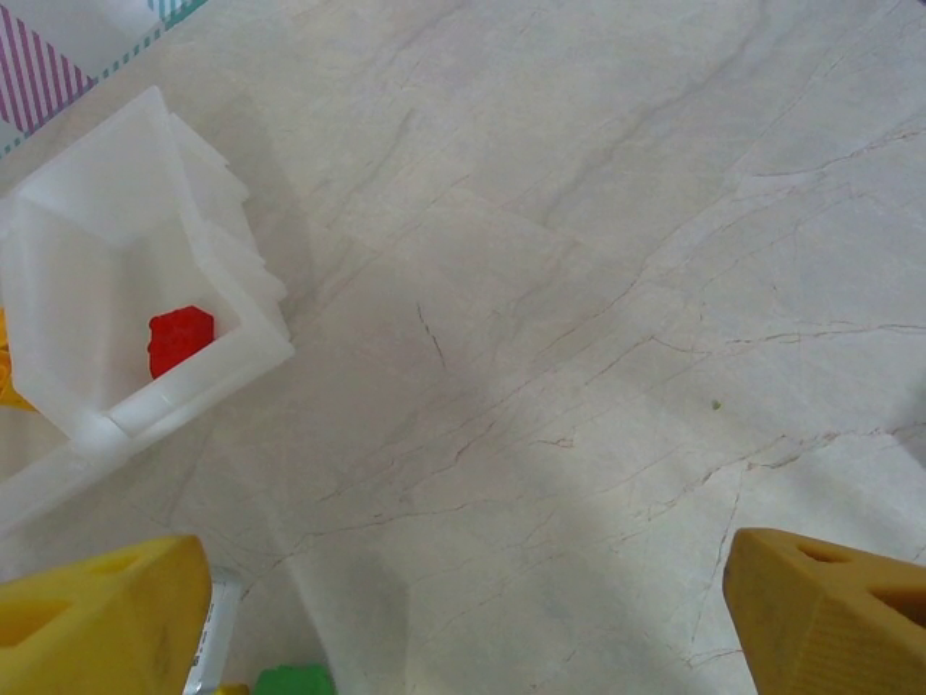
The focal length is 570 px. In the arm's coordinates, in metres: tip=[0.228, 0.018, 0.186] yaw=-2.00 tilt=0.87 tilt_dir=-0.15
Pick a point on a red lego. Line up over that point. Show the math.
Red lego: at (181, 332)
Spot straight below the gripper: (592, 564)
Offset right in the image ≈ -0.227 m
Offset up in the image ≈ 0.133 m
Image right, in the arm's axes = (cos(yaw), sin(yaw)) = (cos(-2.00), sin(-2.00)) = (-0.416, -0.909)
Image up, in the arm's axes = (-sin(yaw), cos(yaw)) = (0.909, -0.416)
Move = offset right · image right + offset up · image up = -0.227 · (-0.416, -0.909) + 0.133 · (0.909, -0.416) = (0.215, 0.151) m
Target = tip + move = (0.228, 0.018) + (0.215, 0.151) = (0.443, 0.169) m
Distance to move = √(0.215² + 0.151²) = 0.263 m
Lined up to begin with (within 0.02 m)? 0.263 ≥ 0.02, so no
